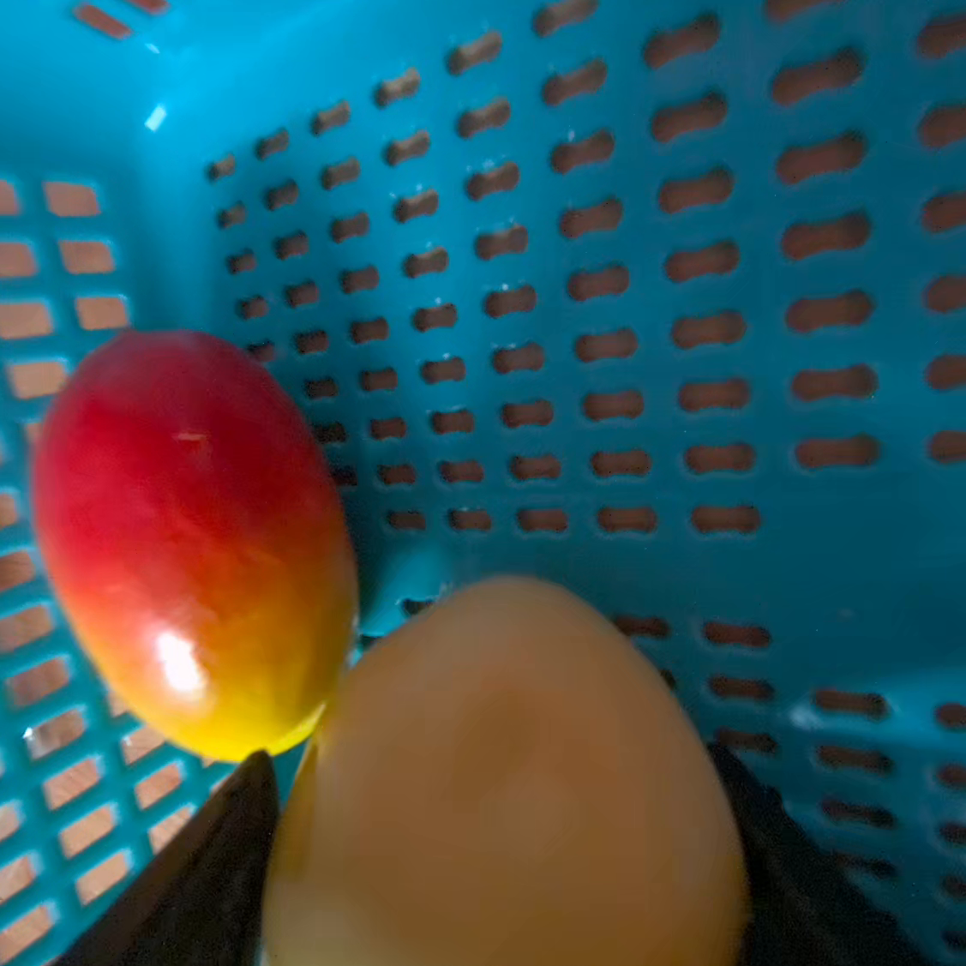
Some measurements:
[request] What is the true length of the mango, not its size in pixels? Tell me briefly.
[reply] 0.072 meters or so.
[request] If I'm looking through this camera, how far away is the mango? Answer in a sentence.
[reply] That's 0.088 meters.
